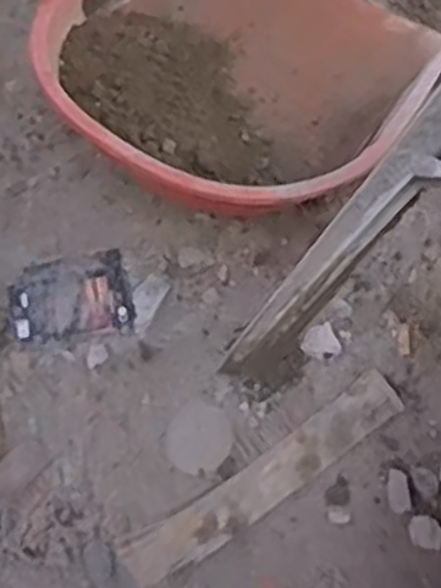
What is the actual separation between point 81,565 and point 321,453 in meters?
0.246

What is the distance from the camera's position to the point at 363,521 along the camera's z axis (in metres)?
0.834

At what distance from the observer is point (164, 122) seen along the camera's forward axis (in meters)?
0.905

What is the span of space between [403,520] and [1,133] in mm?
617

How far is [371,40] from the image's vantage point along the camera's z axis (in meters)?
0.981

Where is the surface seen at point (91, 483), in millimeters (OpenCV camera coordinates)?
(-122, 179, 851)

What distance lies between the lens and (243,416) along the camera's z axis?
2.836ft

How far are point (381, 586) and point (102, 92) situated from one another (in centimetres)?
57.7

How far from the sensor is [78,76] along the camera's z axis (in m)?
0.898

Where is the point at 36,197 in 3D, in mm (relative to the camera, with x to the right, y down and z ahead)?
(-206, -113, 953)

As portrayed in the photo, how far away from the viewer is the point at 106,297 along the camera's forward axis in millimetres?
907

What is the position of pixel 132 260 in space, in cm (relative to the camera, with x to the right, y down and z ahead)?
(-9.5, -4.0, 92.6)

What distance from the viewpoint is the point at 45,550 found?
0.826 m

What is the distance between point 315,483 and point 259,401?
9.7 centimetres

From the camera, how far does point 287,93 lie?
982 mm

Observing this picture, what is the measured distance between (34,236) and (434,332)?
45.1 centimetres

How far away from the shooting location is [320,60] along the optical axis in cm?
99.1
